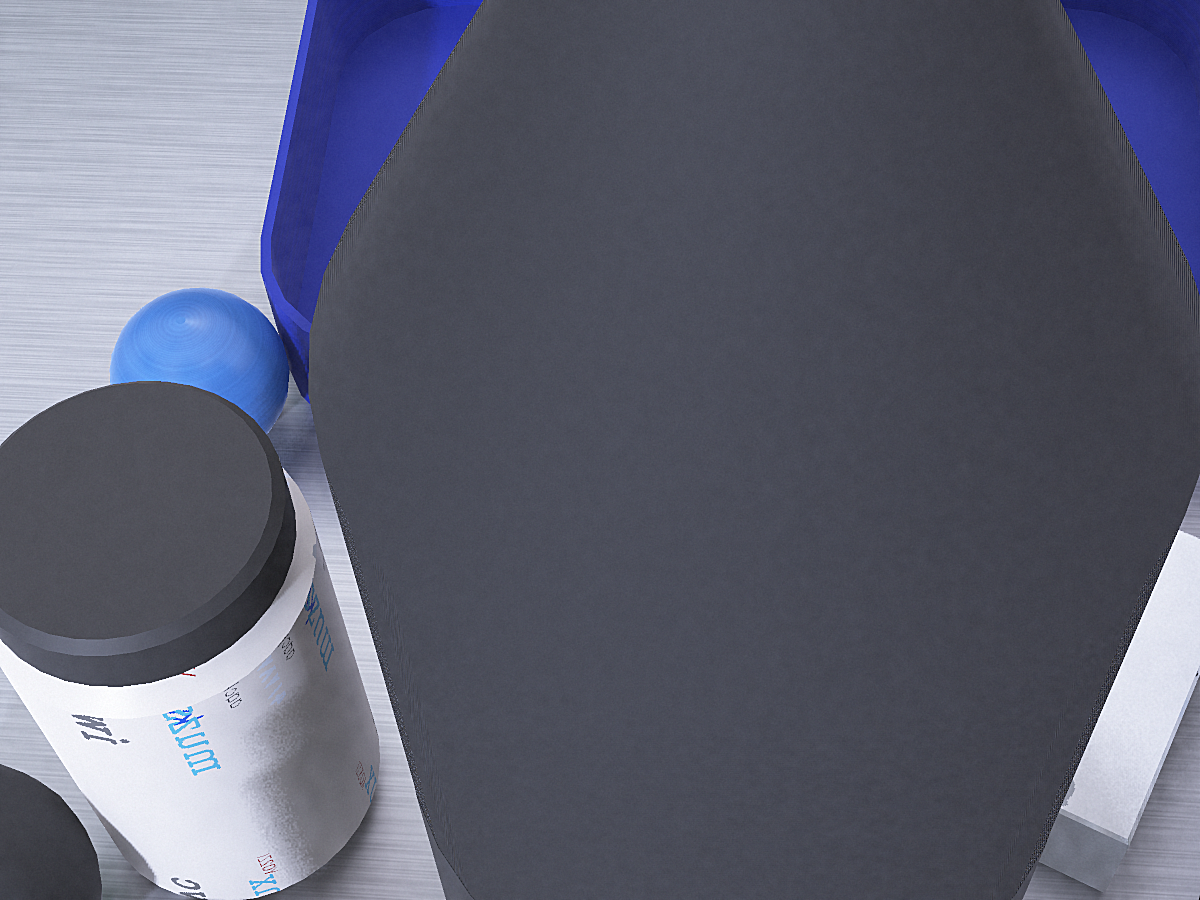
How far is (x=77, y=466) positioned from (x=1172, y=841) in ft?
0.79

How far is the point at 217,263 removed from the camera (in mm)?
493

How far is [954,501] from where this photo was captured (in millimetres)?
146

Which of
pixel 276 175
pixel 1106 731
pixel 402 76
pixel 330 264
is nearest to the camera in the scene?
pixel 330 264

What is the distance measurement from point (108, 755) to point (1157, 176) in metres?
0.32

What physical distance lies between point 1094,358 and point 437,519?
2.24 inches

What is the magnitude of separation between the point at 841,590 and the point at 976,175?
3.5cm

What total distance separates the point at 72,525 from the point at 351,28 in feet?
0.84

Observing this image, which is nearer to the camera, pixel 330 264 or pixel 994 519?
pixel 994 519

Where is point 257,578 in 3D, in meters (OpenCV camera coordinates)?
(-0.058, 0.022, 0.308)

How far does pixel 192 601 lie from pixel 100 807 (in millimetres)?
77

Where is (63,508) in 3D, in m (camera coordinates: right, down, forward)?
(-0.093, 0.010, 0.314)

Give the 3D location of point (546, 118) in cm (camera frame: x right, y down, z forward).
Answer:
(-0.4, -2.5, 13.8)

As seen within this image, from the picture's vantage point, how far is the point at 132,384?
1.080ft

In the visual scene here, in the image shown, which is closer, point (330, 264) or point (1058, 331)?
point (1058, 331)

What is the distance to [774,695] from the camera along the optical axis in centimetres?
15.2

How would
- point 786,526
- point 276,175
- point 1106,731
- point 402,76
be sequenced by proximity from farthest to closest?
point 402,76
point 276,175
point 1106,731
point 786,526

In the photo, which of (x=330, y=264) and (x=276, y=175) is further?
(x=276, y=175)

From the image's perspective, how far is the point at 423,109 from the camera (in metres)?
0.16

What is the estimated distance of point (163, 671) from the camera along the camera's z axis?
0.31 m

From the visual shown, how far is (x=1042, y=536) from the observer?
0.498ft

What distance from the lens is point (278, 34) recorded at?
21.41 inches

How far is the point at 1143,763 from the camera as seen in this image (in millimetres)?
372
